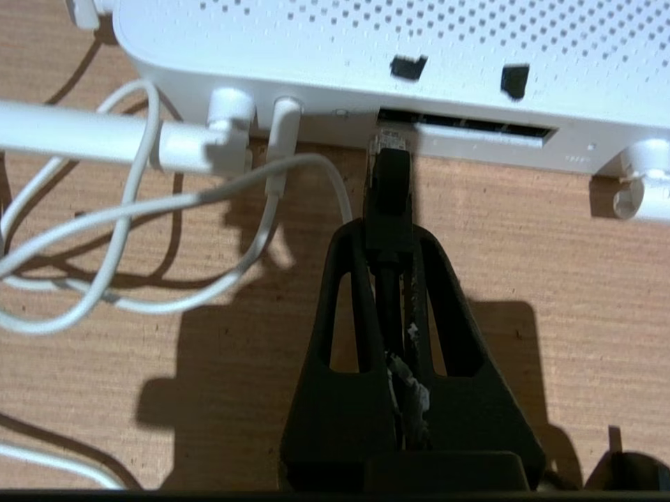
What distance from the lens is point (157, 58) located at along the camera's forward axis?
12.2cm

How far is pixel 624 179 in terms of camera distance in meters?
0.159

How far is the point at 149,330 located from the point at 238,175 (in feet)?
0.178

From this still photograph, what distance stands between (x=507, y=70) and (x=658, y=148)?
0.175ft

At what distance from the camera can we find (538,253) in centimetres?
15.1

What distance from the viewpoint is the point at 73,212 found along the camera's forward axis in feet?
0.480

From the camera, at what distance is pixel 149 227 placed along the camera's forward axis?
146 millimetres

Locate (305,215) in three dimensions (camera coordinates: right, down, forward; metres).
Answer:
(-0.010, -0.012, 0.149)

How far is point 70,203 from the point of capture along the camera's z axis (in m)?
0.147

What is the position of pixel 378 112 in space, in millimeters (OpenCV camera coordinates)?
(13, -41, 133)

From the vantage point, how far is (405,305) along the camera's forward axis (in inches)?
3.90

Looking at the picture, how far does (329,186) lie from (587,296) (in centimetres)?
9.4

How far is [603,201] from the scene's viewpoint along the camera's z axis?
0.516ft

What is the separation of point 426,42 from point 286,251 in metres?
0.074

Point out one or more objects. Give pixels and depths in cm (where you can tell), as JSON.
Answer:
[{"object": "white router", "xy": [441, 42], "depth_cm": 12.6}, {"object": "ethernet cable", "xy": [389, 181]}]
